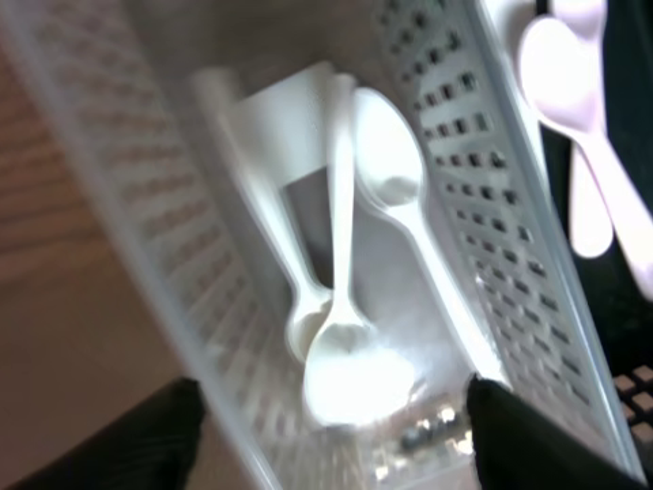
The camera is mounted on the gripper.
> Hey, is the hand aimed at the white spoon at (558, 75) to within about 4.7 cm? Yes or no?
No
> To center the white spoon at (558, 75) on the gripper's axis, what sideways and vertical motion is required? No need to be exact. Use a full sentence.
Move the gripper 10 cm to the right and 5 cm up.
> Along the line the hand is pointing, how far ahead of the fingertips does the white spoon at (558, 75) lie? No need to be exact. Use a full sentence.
Projected onto the approach axis, the distance from the fingertips to the white spoon at (558, 75) comes to 14 cm.
